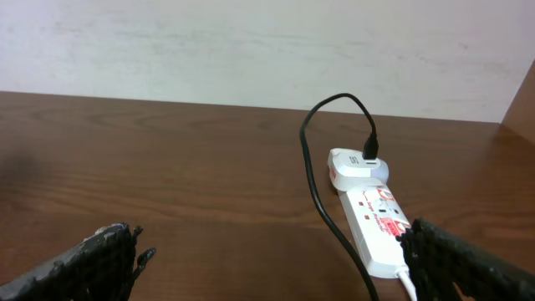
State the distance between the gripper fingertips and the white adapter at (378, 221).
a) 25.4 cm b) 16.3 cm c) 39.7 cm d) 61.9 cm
a) 25.4 cm
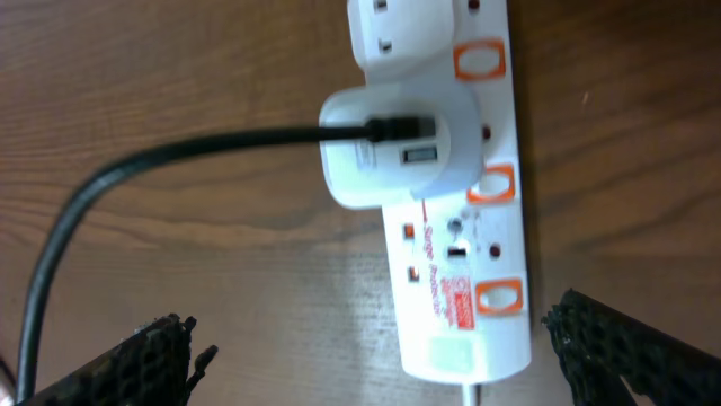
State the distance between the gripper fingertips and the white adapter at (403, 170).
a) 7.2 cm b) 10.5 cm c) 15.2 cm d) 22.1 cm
a) 7.2 cm
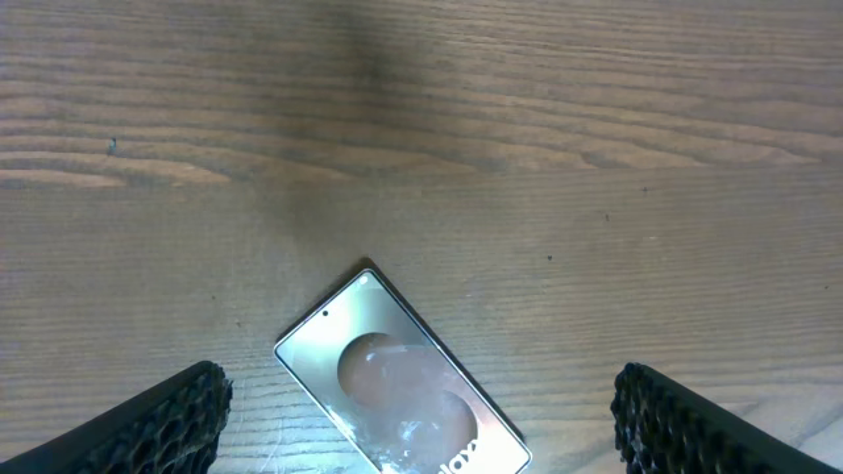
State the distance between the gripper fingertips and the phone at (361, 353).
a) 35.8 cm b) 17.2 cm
b) 17.2 cm
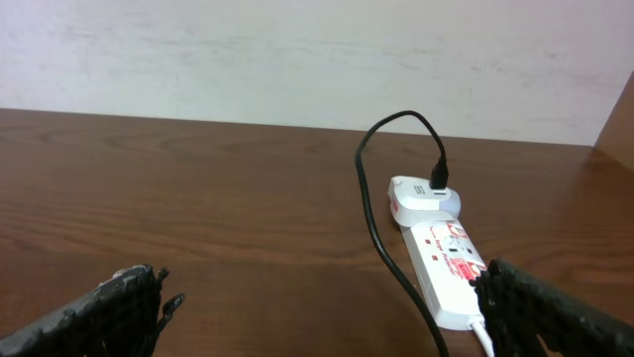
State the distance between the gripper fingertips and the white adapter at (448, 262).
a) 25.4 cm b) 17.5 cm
a) 25.4 cm
